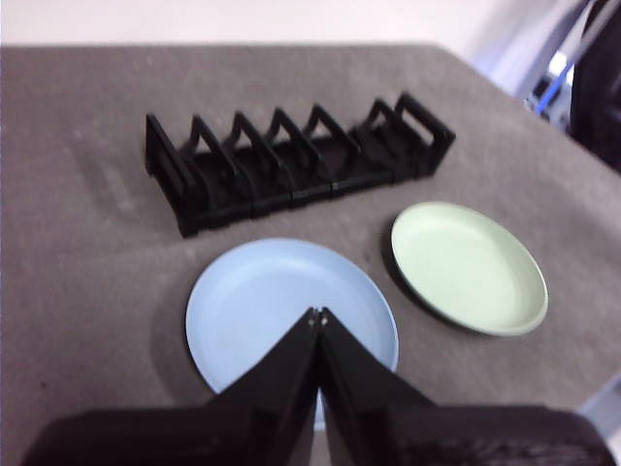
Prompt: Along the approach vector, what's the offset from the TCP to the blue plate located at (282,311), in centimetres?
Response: 28.2 cm

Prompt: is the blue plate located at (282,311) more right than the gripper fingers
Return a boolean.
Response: false

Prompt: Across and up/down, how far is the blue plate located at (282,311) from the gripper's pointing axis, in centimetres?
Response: 3.6 cm to the left; 15.7 cm down

